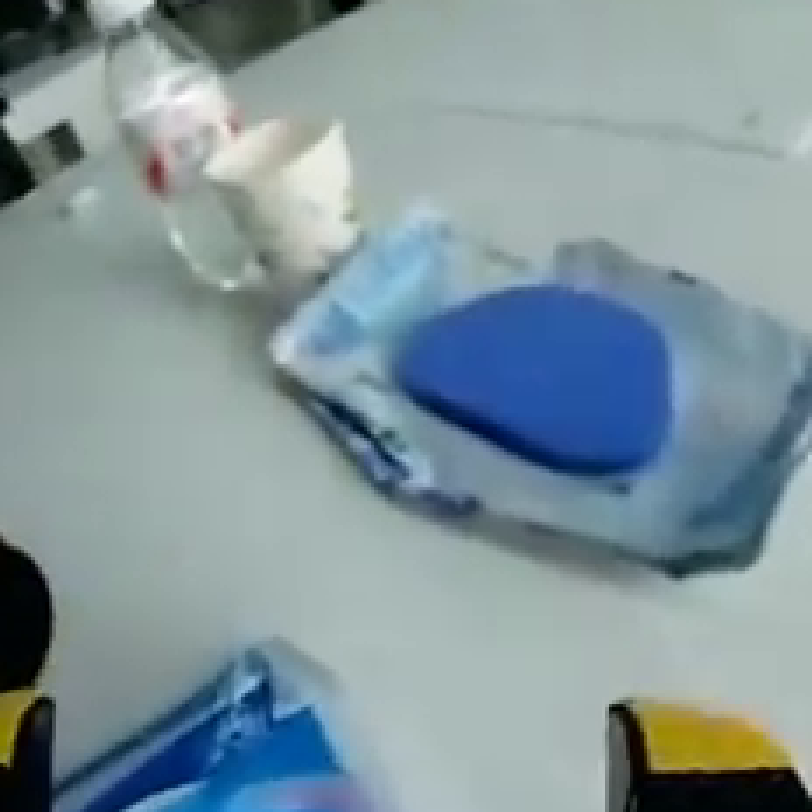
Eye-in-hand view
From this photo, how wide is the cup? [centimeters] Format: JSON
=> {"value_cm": 5.6}
